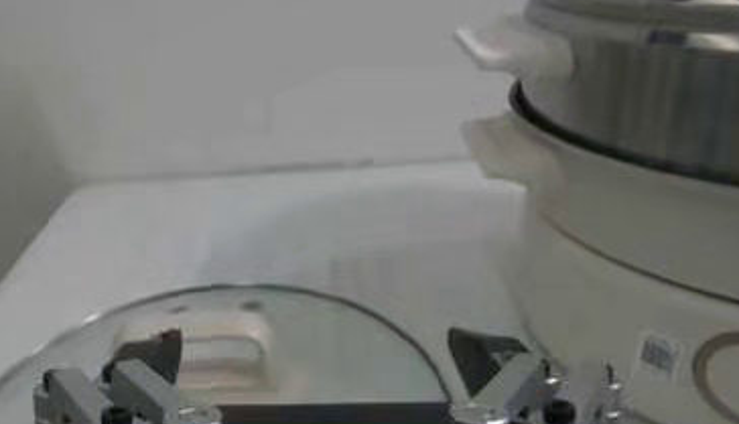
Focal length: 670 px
Operator: Work out how far the point at (x=382, y=147) is from the camera's viewpoint. (Unit: inches)
Robot: Depth: 28.7in.
Operator: What depth does the camera see the point at (x=161, y=88) at? (Unit: inches)
Robot: Roughly 26.6in.
Operator: Distance from camera: which is greater, the point at (x=616, y=74) or the point at (x=547, y=228)?
Robot: The point at (x=547, y=228) is further away.
